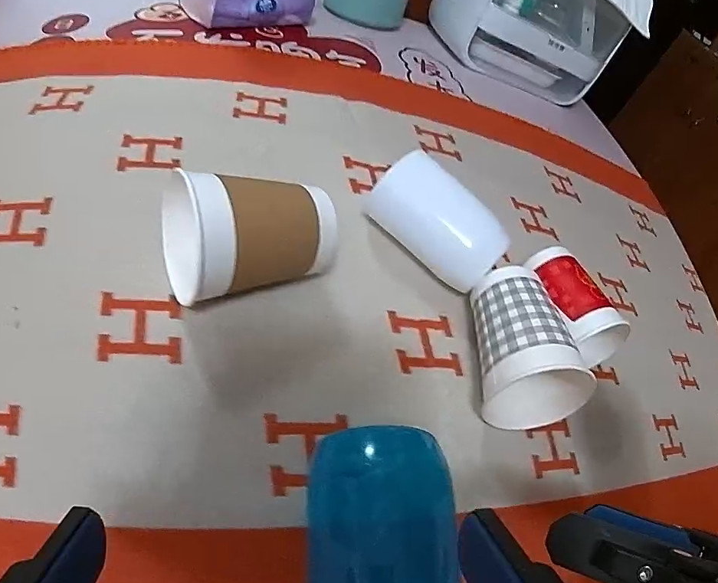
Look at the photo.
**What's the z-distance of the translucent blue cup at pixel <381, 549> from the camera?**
About 16 centimetres.

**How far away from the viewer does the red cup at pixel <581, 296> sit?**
Somewhere near 30 centimetres.

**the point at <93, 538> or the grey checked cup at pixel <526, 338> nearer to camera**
The point at <93, 538> sits closer.

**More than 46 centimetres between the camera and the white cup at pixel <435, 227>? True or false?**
False

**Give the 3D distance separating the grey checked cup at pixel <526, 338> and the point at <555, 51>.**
The distance is about 54 centimetres.

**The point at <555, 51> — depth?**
Estimated at 59 centimetres.

